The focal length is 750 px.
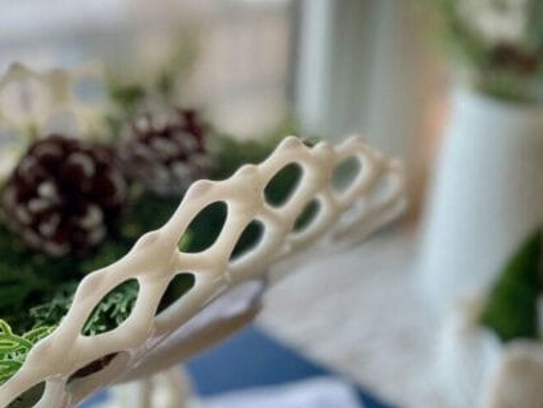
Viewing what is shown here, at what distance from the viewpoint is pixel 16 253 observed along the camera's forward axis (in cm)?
42

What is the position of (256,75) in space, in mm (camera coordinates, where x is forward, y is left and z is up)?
(960, 19, 163)

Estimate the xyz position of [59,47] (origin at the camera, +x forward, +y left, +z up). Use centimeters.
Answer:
(78, 22, 16)

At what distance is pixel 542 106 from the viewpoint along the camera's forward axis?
80cm

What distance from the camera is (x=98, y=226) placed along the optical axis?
41 cm

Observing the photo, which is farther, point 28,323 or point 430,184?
point 430,184

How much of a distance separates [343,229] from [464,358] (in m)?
0.34

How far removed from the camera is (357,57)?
0.97 meters

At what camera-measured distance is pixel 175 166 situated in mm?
435

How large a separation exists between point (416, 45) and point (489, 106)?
0.21m

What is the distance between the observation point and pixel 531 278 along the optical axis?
75 centimetres

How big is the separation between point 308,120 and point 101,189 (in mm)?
571

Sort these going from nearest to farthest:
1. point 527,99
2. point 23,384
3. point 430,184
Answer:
point 23,384
point 527,99
point 430,184

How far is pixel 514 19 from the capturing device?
91 centimetres

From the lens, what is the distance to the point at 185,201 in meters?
0.31

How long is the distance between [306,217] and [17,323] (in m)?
0.19

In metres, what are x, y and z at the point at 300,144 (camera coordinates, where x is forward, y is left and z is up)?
(0.34, -0.01, 0.03)

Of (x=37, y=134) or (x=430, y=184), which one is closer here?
(x=37, y=134)

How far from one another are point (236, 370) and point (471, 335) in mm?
223

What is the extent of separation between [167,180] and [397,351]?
1.53ft

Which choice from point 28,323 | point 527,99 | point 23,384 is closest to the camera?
point 23,384

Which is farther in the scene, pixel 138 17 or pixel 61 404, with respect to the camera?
pixel 138 17

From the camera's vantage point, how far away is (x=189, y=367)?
0.69 m
